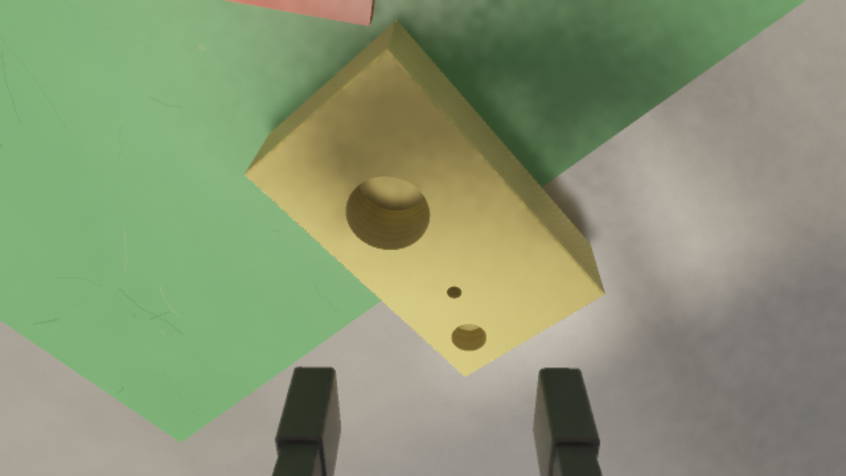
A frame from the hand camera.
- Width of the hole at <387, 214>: 0.022m
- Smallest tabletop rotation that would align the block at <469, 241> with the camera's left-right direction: 49°
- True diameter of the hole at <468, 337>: 0.010m
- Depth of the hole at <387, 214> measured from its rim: 0.022m
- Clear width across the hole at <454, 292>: 0.004m
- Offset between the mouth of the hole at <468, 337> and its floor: 0.010m
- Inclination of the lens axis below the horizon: 58°
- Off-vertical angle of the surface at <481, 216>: 90°
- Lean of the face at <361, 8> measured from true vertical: 90°
